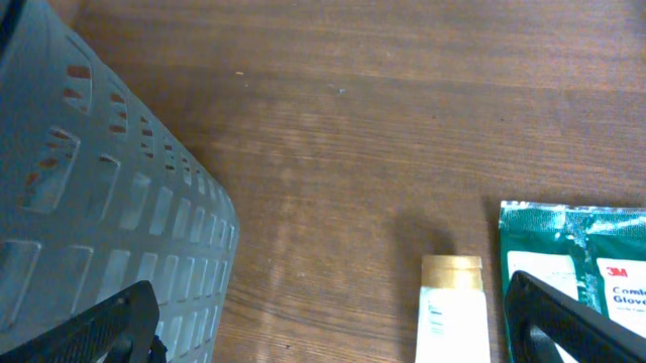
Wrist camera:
What's the left-right separation from the fingertips to the grey slotted basket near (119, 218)? -> 9.2 cm to the left
How far forward must the end effector still travel before its fingertips draw even with the grey slotted basket? -> 5.4 cm
